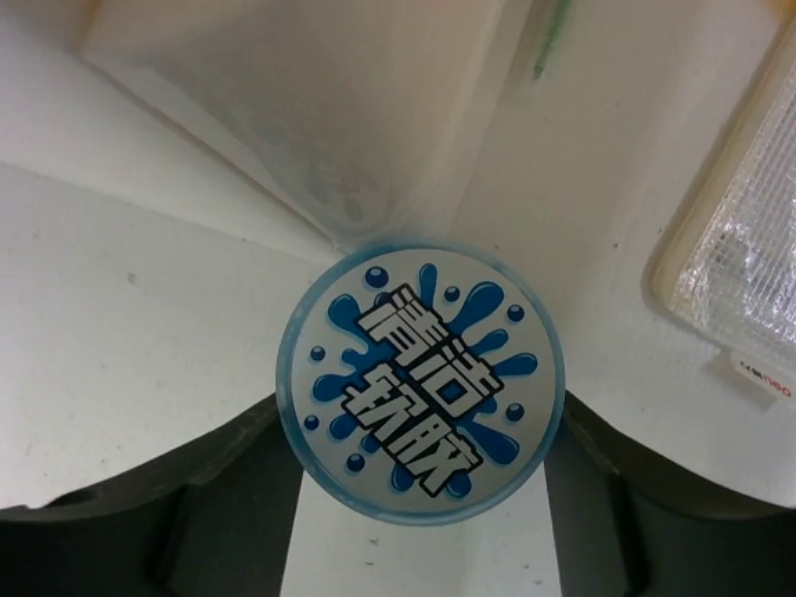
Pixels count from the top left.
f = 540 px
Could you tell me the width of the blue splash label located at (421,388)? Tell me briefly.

6.1 centimeters

